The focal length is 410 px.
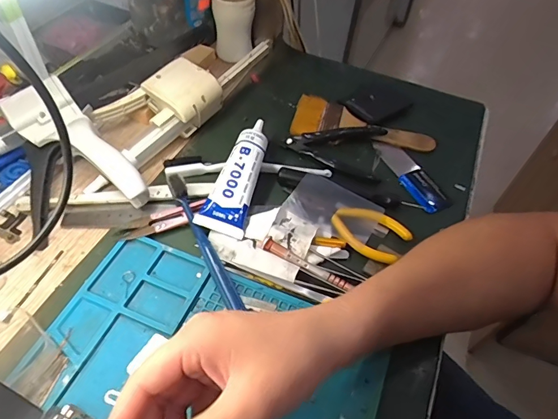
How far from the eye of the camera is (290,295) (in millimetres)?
346

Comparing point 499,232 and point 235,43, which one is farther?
point 235,43

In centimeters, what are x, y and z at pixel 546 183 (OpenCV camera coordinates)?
(64.8, -6.4, 99.6)

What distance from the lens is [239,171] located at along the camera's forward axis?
0.392m

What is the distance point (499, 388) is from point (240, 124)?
1120 mm

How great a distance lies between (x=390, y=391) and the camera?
305 millimetres

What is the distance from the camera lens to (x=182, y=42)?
0.474 meters

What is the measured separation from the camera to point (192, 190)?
1.338 ft

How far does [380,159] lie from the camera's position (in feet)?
1.516

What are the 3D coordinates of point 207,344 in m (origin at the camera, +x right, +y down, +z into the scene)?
(-0.039, 0.074, 0.224)

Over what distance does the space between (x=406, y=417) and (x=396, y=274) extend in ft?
0.343

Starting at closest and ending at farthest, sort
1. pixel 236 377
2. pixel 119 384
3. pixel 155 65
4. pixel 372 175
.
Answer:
pixel 236 377 → pixel 119 384 → pixel 372 175 → pixel 155 65

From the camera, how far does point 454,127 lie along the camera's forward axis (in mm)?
492

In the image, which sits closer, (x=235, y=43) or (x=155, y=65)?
(x=155, y=65)

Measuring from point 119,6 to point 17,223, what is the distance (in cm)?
39.6

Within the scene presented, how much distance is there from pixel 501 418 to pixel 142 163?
54.6cm

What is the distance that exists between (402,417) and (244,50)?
1.554 ft

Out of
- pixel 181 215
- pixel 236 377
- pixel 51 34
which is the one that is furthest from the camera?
pixel 51 34

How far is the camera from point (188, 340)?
22.7 centimetres

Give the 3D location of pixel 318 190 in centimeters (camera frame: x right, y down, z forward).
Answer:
(4.0, -1.9, 41.7)

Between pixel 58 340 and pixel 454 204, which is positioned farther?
pixel 454 204

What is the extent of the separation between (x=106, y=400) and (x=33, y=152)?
23.2 centimetres

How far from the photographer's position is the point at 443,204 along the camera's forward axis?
0.421m
